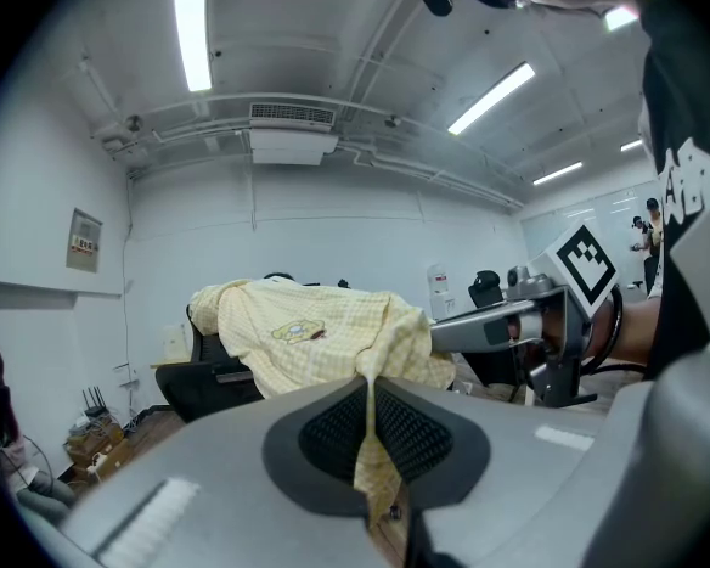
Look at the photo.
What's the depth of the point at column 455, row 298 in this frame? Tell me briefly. From the lens, the point at column 455, row 298 is about 2.734m away.
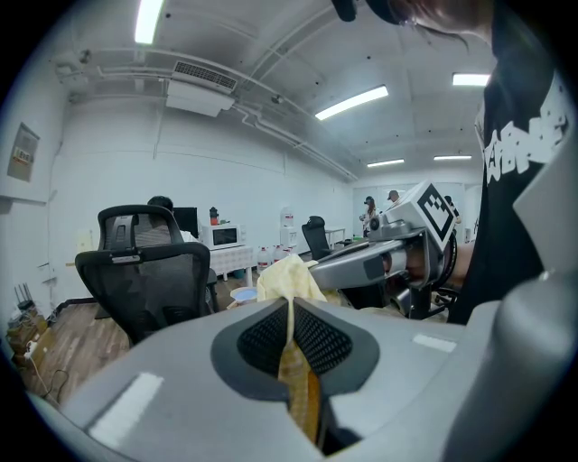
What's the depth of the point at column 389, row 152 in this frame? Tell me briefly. From the lens, the point at column 389, row 152 is about 4.106m away.
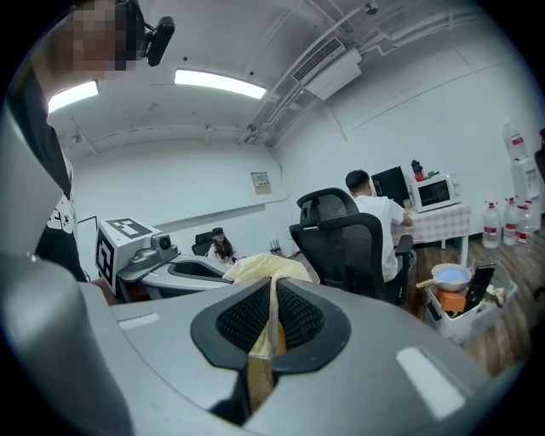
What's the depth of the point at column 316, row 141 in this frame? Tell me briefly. From the lens, the point at column 316, row 141 is about 2.377m away.
